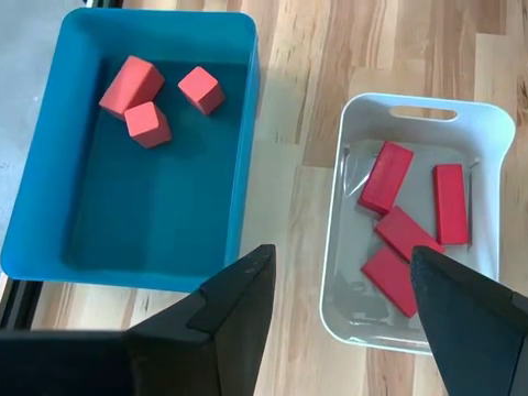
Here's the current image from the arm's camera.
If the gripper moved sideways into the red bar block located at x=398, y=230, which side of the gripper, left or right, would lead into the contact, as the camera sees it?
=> right
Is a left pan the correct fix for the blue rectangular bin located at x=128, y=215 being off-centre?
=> yes
